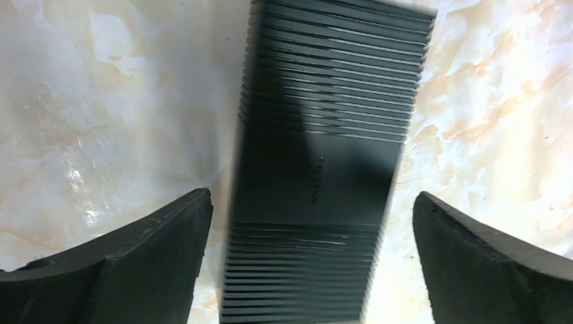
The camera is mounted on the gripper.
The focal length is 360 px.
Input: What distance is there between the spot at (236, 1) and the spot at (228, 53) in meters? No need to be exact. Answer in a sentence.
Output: The distance separating the spot at (236, 1) and the spot at (228, 53) is roughly 0.02 metres.
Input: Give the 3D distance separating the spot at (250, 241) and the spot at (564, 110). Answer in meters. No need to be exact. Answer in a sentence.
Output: The Euclidean distance from the spot at (250, 241) to the spot at (564, 110) measures 0.19 metres.
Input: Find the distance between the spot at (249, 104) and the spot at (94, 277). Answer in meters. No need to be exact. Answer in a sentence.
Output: Between the spot at (249, 104) and the spot at (94, 277), the distance is 0.07 metres.
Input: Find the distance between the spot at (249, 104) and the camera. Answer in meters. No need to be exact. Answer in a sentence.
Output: From where the picture was taken, the spot at (249, 104) is about 0.13 metres away.
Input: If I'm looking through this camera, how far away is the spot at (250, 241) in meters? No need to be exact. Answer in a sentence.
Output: The spot at (250, 241) appears at a camera distance of 0.14 metres.
